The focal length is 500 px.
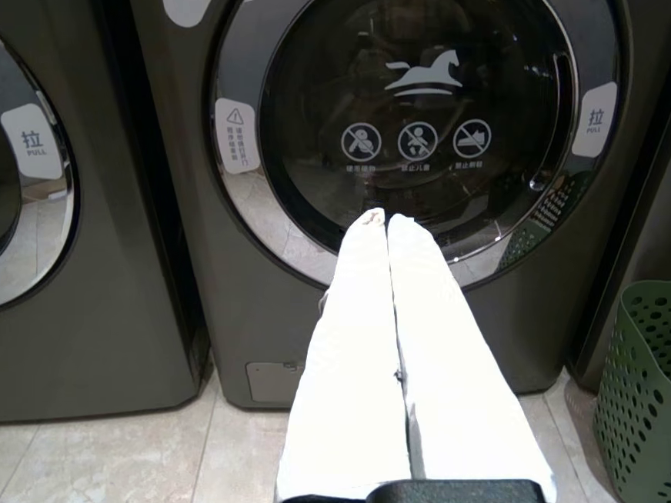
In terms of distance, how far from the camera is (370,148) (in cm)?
67.7

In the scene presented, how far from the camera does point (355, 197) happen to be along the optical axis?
71.7 cm

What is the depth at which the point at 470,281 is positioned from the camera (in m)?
0.789

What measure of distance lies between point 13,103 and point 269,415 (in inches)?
26.33

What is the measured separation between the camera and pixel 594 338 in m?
0.924

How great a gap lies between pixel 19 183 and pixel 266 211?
33.3 centimetres

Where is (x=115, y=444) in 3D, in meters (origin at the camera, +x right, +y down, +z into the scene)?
(-0.407, 0.359, 0.928)

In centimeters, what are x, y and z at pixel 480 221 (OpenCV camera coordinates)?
(21.5, -4.4, 75.0)

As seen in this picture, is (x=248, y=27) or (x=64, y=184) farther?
(x=64, y=184)

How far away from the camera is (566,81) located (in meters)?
0.637

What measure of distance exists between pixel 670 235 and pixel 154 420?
37.65 inches

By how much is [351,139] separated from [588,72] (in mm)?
308

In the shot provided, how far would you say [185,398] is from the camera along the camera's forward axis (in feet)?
3.206

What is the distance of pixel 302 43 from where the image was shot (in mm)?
597

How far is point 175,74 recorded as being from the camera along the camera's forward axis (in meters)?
0.612

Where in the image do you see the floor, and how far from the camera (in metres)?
(77, 466), 0.896 metres

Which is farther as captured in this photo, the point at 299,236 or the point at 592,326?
the point at 592,326

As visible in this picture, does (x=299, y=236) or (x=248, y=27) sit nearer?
(x=248, y=27)
